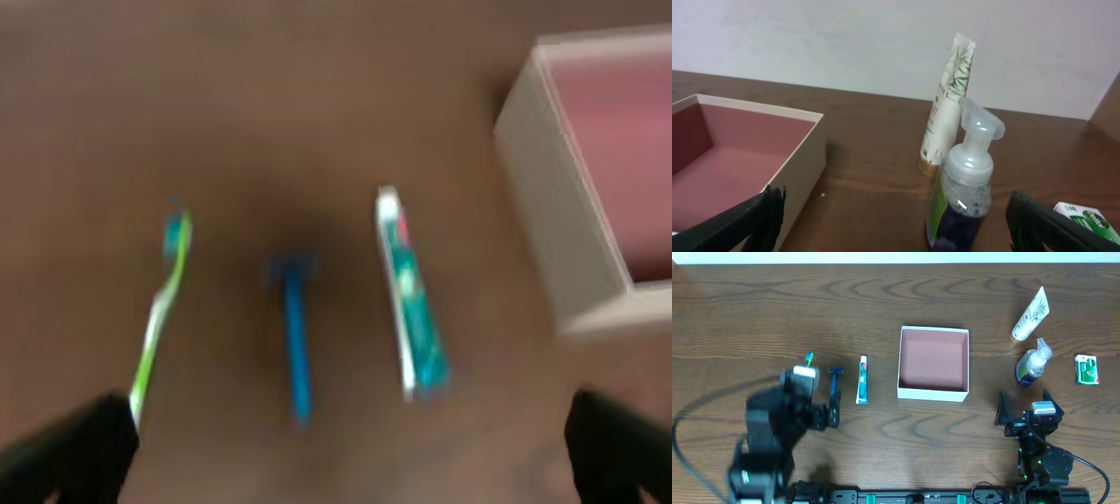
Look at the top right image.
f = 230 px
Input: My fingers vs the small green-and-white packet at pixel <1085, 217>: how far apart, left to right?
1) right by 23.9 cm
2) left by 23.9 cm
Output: 1
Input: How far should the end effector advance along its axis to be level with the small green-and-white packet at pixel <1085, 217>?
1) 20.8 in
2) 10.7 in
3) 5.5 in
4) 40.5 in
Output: 3
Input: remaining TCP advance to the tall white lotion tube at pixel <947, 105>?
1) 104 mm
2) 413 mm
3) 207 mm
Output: 3
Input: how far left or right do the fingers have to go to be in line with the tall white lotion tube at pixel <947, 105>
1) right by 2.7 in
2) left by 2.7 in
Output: 1
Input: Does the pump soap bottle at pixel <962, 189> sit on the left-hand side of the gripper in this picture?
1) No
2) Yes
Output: 1
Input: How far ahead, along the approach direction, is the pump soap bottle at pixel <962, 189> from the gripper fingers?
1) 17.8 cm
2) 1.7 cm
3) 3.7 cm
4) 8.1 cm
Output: 4
